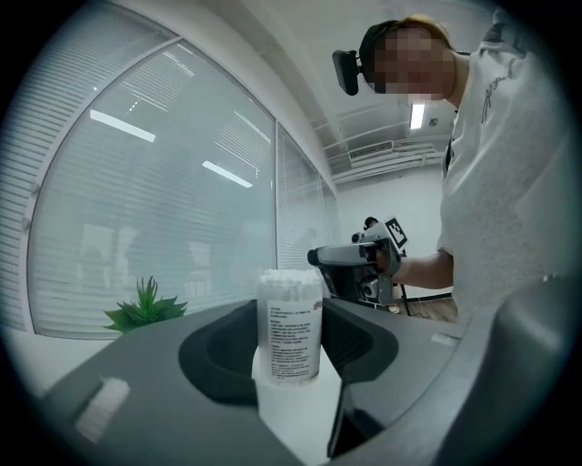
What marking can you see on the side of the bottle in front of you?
It has a label with lines of small dark printed text.

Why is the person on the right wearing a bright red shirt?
The shirt is not red; it's light grey.

So how far is the container at <289, 323> from the surface at <262, 116>? A rough figure will do.
1360 millimeters

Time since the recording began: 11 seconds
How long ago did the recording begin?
11 seconds ago

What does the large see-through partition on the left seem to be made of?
It seems to be made of glass.

